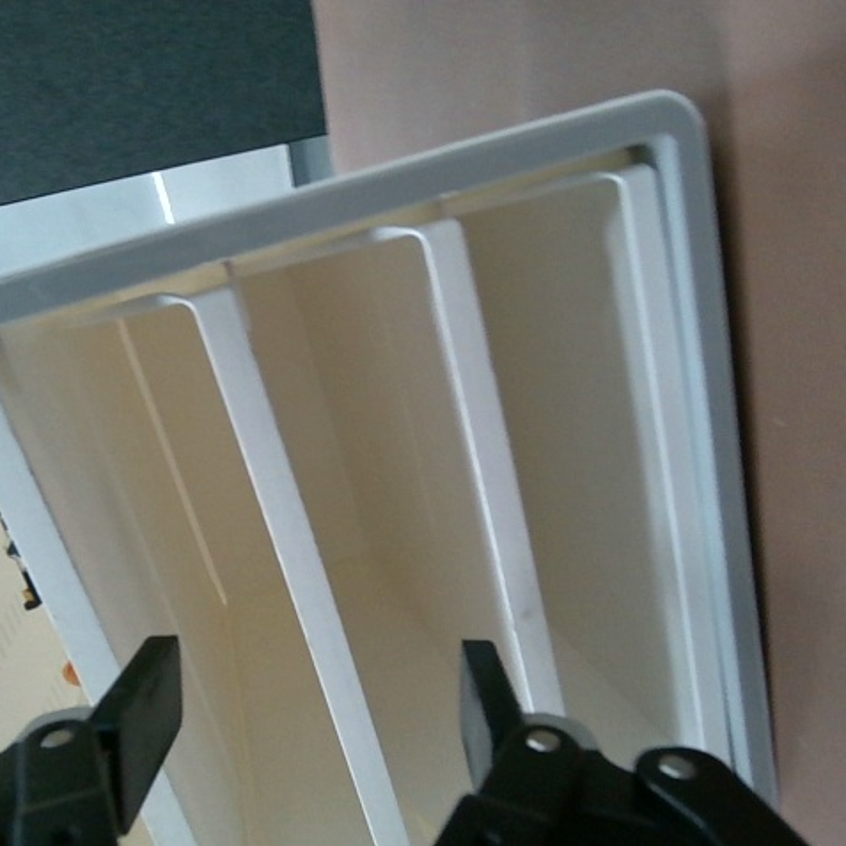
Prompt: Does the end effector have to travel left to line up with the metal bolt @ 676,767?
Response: No

